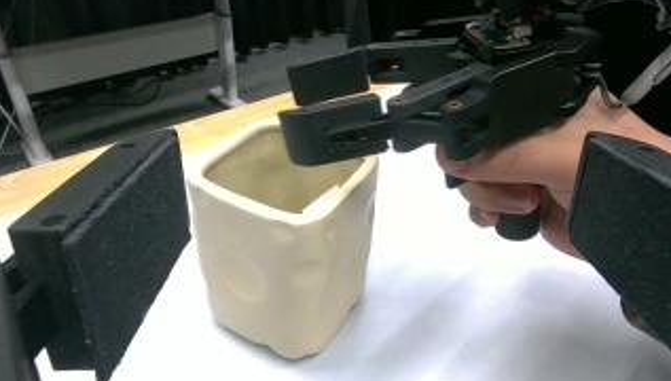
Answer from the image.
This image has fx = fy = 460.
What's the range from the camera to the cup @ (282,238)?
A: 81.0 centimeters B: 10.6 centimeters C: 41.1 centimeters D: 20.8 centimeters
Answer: D
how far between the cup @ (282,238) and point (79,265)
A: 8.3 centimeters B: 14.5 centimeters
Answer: B
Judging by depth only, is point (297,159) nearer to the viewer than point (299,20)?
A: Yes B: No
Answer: A
